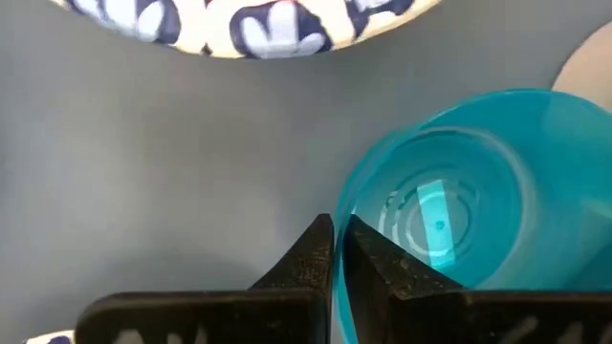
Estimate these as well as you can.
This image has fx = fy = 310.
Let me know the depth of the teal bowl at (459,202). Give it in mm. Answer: 140mm.
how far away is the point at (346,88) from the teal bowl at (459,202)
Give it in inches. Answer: 2.8in.
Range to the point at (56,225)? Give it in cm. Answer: 13.0cm.
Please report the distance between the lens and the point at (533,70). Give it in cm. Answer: 14.5cm.
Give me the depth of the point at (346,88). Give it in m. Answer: 0.135m.
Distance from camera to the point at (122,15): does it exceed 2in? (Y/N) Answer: Y.
